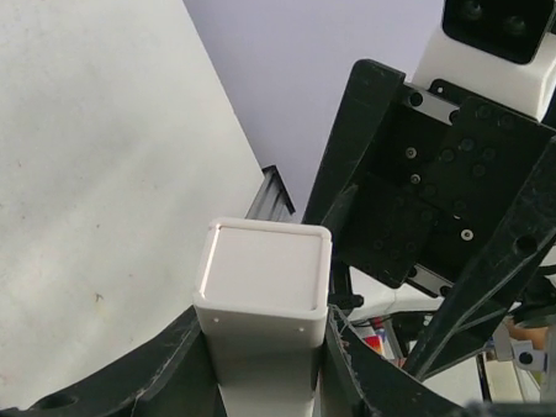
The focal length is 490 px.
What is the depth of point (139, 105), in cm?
49.9
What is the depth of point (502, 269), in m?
0.187
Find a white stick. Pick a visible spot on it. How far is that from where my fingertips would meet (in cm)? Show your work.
Where the fingertips would meet: at (267, 311), depth ≈ 14.9 cm
White stick: at (263, 326), depth ≈ 10.7 cm
Ahead = object depth − fingertip depth = 10.7 − 14.9 = -4.2 cm
Right of the fingertips ≈ 0.1 cm
Down from the fingertips ≈ -0.2 cm
Distance = √(ahead² + right² + down²) = √((-4.2)² + 0.1² + (-0.2)²) = 4.2 cm
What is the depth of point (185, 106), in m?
0.586
